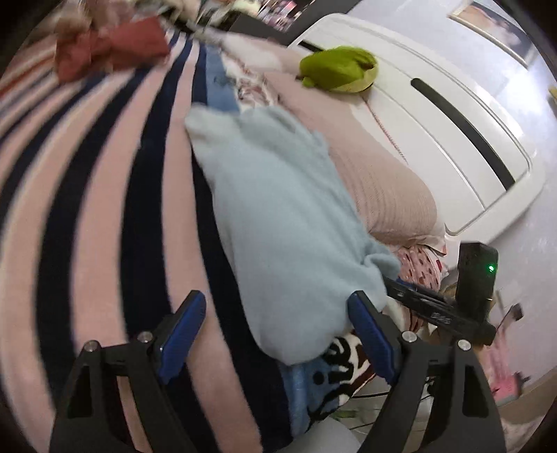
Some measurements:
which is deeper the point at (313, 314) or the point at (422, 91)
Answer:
The point at (422, 91)
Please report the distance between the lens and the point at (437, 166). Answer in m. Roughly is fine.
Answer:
Roughly 0.53 m
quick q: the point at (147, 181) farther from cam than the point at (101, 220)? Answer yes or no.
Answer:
Yes
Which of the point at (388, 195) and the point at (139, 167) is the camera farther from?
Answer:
The point at (388, 195)
